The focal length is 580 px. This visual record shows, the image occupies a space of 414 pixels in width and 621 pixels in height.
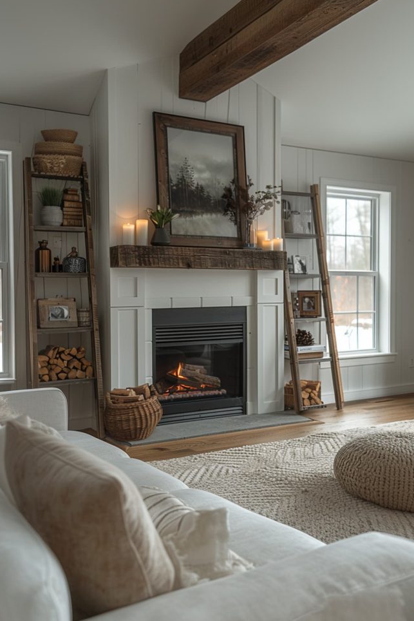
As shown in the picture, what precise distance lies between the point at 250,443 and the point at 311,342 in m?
1.65

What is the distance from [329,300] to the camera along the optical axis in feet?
18.2

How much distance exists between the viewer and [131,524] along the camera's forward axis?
89cm

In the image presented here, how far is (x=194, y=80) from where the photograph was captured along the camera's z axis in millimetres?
4332

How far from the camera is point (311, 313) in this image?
5.63 m

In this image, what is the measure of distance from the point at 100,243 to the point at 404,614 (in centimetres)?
397

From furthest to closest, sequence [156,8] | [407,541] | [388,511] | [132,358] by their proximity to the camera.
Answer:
[132,358], [156,8], [388,511], [407,541]

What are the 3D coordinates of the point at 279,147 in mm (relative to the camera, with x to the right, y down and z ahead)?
(636, -1427, 5050)

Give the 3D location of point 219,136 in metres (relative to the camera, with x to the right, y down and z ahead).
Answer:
(0.10, -1.43, 4.76)

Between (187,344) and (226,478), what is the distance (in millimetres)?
1588

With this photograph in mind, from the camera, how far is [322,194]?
595cm

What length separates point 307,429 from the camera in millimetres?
4598

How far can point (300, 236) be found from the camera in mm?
5510

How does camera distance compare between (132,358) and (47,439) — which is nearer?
(47,439)

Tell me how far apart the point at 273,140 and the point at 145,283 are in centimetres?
172

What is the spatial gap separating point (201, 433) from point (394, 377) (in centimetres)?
295

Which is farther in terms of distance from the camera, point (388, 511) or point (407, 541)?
point (388, 511)

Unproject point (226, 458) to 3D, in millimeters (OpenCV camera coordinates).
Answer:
(125, 959, 3775)

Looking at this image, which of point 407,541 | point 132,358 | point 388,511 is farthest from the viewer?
point 132,358

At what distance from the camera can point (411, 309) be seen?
657 centimetres

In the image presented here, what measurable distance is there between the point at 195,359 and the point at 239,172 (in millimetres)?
1610

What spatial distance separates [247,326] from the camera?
4.98m

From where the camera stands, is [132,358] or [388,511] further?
[132,358]
